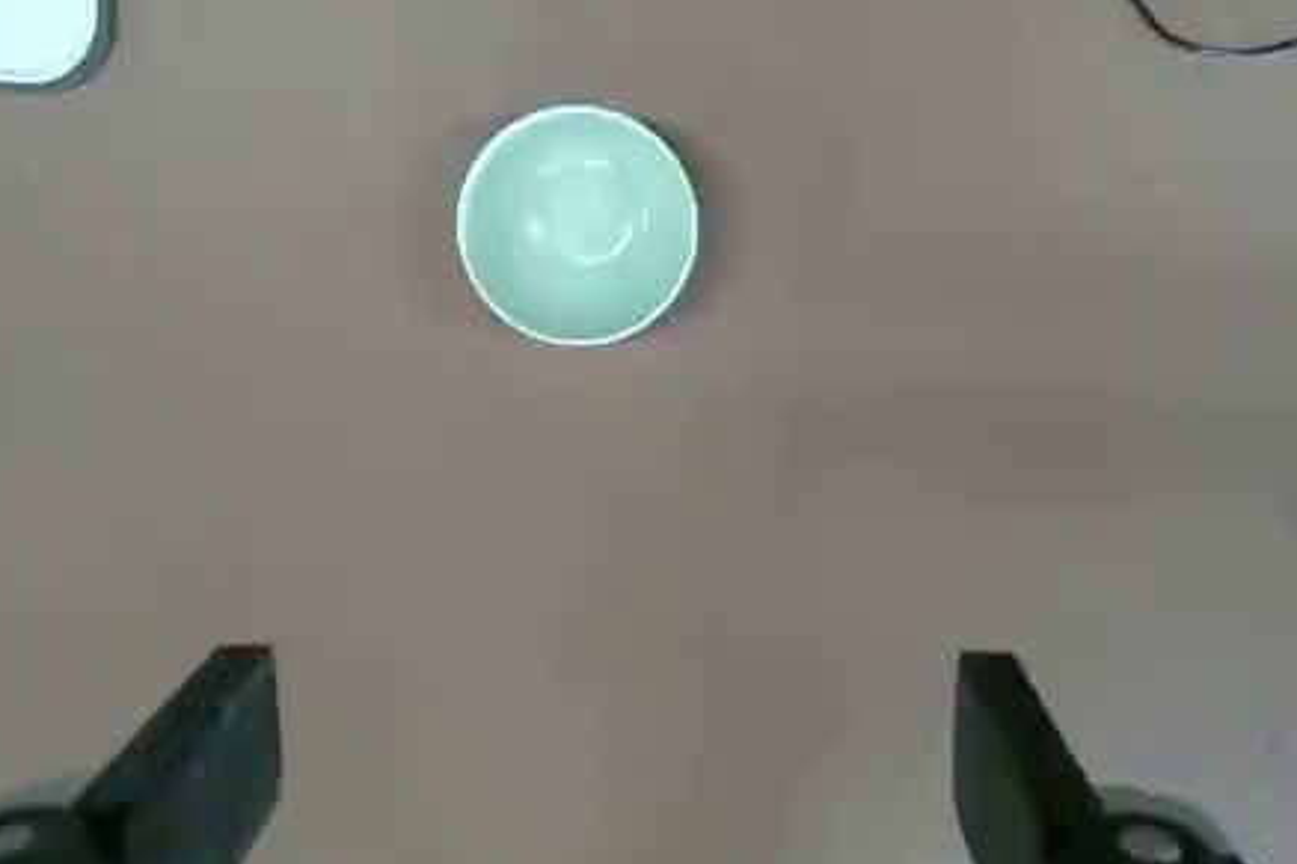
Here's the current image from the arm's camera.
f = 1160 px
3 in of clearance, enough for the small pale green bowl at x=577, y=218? Nope.
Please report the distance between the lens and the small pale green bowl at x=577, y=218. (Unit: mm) Approx. 621 mm.
